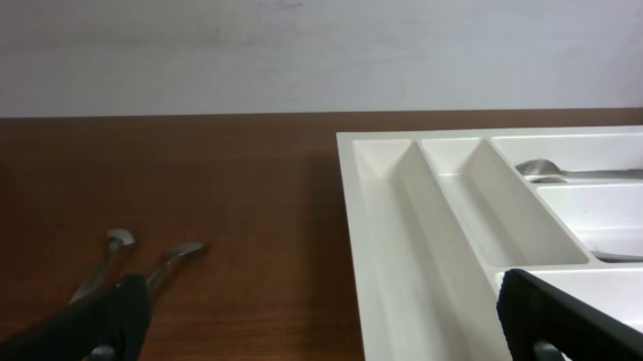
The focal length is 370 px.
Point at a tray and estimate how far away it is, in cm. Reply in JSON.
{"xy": [454, 222], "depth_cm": 30.9}
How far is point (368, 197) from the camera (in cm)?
41.7
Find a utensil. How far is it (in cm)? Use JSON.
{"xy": [122, 239], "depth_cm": 35.2}
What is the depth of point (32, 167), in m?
0.475
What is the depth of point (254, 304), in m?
0.293
